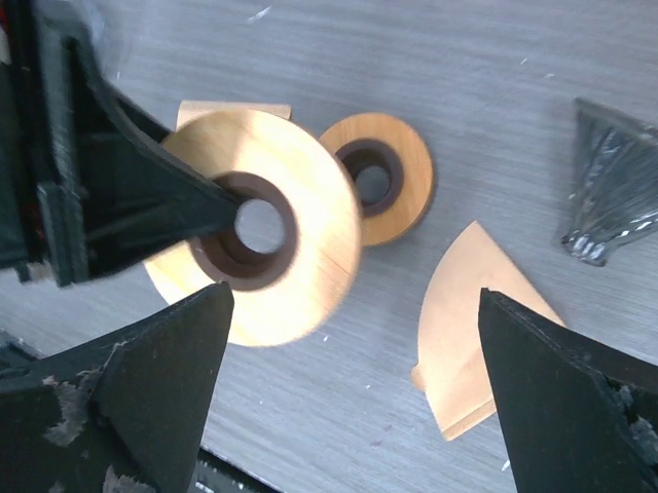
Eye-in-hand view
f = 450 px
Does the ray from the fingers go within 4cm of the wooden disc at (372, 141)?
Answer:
no
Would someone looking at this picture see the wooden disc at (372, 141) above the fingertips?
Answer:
yes
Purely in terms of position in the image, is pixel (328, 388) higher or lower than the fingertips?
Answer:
lower
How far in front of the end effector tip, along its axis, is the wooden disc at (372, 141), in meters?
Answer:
around 0.190m
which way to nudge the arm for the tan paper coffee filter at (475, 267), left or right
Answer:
right
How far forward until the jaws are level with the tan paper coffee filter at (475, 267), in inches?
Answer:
around 4.5in
